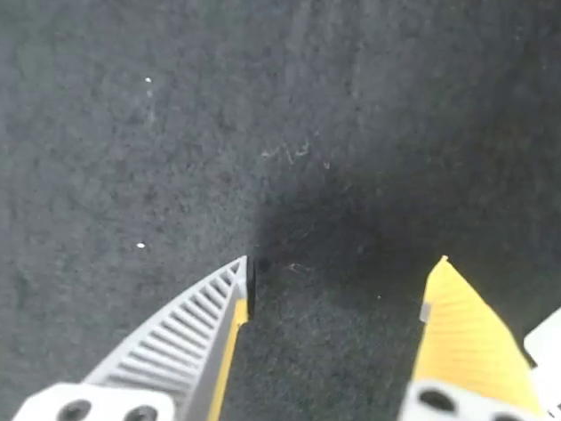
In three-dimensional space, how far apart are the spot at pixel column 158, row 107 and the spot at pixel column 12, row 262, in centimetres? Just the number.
7.3
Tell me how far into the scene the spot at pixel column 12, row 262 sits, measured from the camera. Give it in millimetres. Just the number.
132
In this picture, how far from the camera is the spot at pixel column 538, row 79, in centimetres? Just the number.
11.2
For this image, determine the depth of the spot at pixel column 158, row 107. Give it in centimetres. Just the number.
11.5
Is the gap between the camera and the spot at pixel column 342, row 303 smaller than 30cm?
yes
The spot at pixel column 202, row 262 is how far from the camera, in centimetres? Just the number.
13.0
